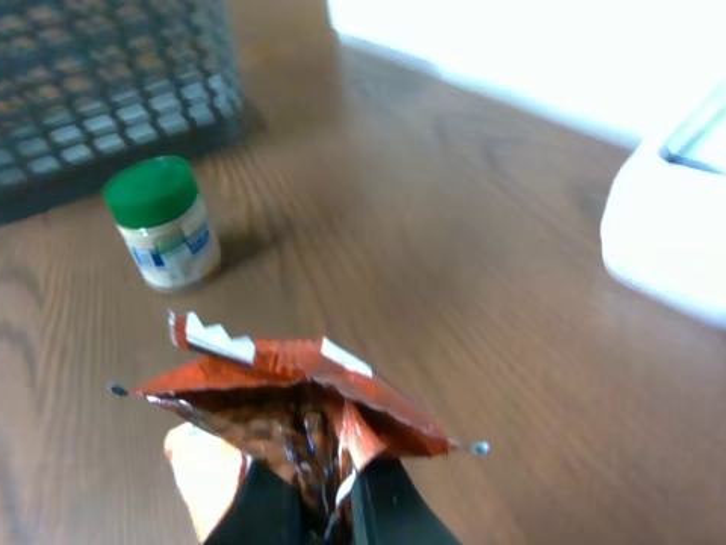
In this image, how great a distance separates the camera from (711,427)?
0.791 feet

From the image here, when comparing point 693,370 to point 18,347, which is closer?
point 693,370

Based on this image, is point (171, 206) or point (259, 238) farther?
point (259, 238)

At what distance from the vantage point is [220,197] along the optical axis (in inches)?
18.87

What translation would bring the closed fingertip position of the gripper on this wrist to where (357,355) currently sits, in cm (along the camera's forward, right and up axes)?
(20.5, 0.6, -1.6)

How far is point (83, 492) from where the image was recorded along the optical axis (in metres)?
0.248

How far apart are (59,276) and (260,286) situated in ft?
0.648

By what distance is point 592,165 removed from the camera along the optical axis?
1.401 feet

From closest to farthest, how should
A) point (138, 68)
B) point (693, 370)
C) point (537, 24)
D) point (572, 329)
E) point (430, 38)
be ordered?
point (693, 370) < point (572, 329) < point (138, 68) < point (537, 24) < point (430, 38)

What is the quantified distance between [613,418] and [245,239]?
294 millimetres

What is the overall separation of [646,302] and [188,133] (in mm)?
462

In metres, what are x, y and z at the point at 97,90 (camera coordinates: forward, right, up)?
(0.463, -0.265, 0.183)

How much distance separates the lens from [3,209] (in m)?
0.494

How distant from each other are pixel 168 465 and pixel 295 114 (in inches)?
18.80

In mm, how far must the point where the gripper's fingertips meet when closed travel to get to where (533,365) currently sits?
212

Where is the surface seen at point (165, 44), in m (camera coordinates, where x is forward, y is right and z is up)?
(0.466, -0.196, 0.226)

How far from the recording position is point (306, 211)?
0.437 m

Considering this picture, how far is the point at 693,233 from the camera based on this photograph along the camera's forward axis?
26.9 cm

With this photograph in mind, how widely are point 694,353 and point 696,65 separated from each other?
240 millimetres

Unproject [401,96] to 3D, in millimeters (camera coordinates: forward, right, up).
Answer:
(617, 46, 220)

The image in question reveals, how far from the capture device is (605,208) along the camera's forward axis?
0.380 meters

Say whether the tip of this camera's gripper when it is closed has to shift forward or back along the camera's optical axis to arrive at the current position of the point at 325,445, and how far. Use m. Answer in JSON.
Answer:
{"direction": "back", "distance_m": 0.018}

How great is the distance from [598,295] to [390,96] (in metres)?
0.404

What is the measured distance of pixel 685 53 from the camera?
0.393 metres

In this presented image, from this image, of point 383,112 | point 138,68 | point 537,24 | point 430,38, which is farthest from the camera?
point 430,38

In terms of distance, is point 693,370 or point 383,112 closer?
point 693,370

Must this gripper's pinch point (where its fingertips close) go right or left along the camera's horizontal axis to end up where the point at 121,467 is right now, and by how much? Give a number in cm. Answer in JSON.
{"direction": "left", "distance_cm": 12.3}
